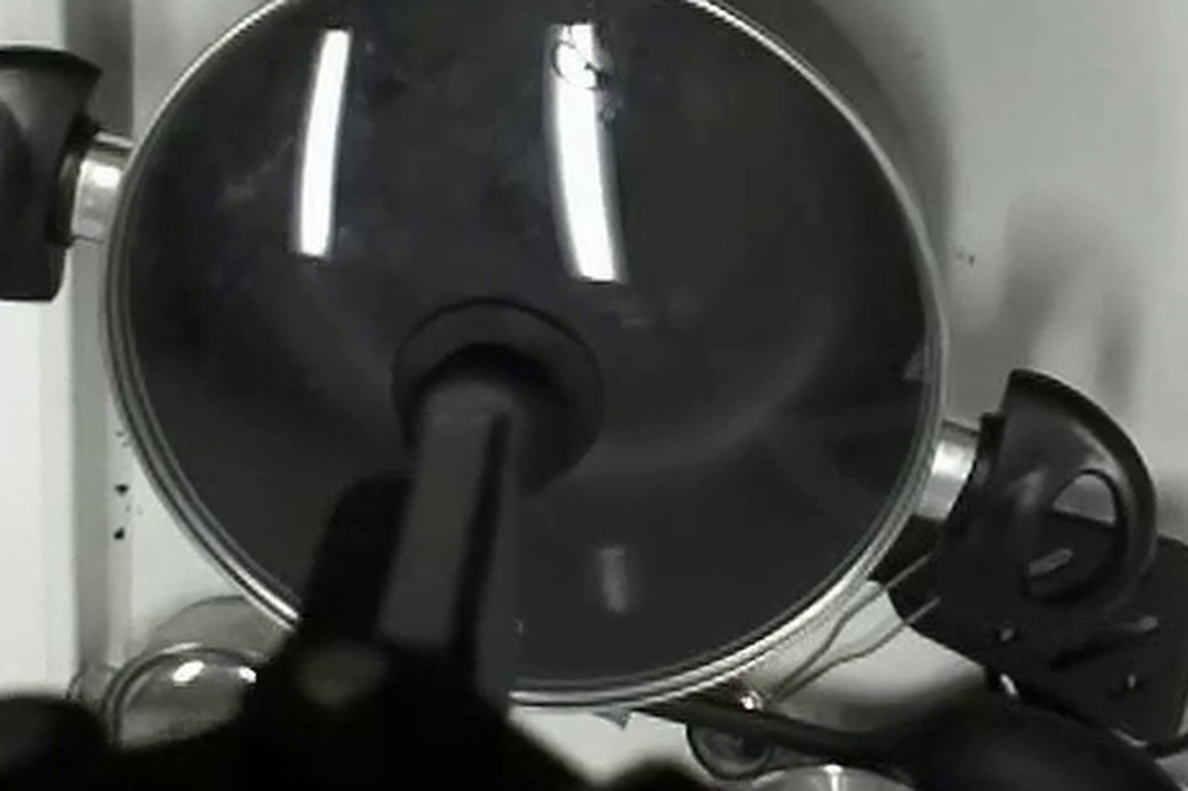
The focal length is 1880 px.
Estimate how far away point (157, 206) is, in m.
0.549
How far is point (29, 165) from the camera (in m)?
0.549
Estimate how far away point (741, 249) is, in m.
0.530
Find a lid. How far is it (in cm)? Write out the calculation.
Location: (490, 136)
Edge pixels: (134, 161), (921, 467)
Apparent size = √((921 - 134)² + (467 - 161)²) = 844 px
Actual size ≈ 24.6 cm
Distance from the camera = focal length × actual size / apparent size = 1880 × 24.6 / 844 = 54.8 cm
